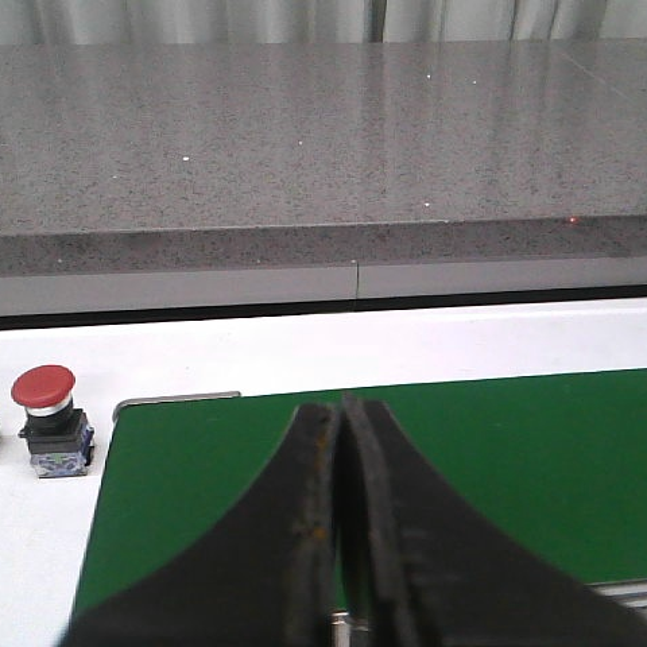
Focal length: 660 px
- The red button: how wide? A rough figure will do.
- 4 centimeters
